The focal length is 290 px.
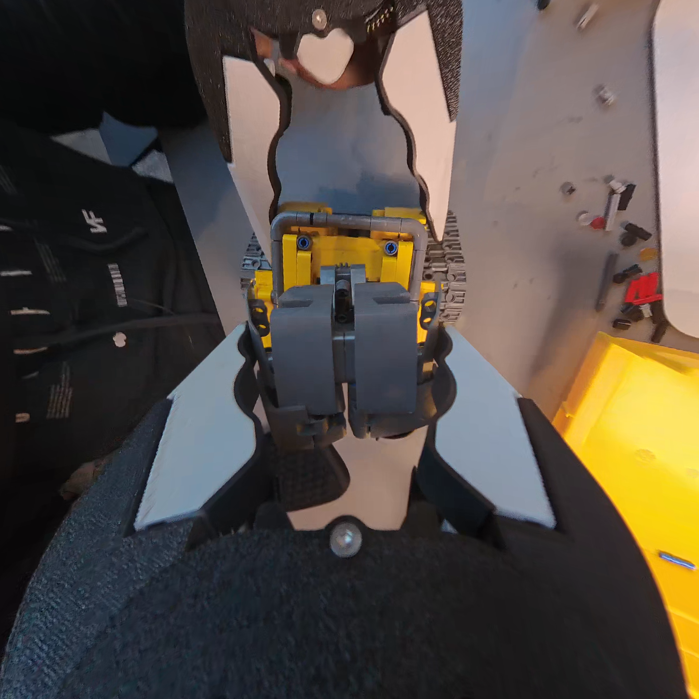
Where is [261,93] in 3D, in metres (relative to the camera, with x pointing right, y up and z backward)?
(-0.040, 0.117, -0.133)

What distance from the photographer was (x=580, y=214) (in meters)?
0.218

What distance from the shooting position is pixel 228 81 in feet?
0.429

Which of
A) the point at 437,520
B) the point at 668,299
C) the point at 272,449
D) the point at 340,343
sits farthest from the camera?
the point at 272,449

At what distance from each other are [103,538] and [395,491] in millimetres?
370

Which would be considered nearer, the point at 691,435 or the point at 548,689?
the point at 548,689

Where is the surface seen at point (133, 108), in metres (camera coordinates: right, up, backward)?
(-0.244, 0.272, -0.332)

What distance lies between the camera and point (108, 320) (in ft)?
1.054

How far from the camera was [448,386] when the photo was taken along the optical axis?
98 millimetres

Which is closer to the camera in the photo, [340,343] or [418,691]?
[418,691]

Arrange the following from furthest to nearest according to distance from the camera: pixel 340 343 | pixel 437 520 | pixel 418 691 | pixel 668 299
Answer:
pixel 668 299 > pixel 340 343 > pixel 437 520 > pixel 418 691

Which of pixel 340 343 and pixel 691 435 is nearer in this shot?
pixel 340 343

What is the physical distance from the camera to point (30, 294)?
28.0 centimetres

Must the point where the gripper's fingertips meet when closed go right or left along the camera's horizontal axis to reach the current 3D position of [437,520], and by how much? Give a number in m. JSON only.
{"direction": "right", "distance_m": 0.017}

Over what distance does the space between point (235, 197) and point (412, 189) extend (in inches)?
8.05

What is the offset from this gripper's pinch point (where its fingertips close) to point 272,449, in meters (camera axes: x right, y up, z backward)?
(-0.110, -0.158, -0.267)

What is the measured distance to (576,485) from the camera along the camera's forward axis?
0.064 meters

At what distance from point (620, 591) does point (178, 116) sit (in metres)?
0.462

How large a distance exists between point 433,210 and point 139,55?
1.079 ft

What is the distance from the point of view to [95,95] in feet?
1.010

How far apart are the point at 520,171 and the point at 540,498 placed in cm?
25.1

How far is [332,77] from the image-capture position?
0.499 feet

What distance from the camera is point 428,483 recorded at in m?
0.075

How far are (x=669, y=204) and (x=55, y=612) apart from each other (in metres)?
0.330

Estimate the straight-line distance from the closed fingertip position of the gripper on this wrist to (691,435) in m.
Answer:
0.291

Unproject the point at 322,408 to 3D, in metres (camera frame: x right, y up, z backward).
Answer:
(-0.010, -0.023, -0.112)

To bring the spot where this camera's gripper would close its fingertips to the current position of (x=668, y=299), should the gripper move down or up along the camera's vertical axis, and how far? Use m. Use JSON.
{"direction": "up", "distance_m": 0.021}
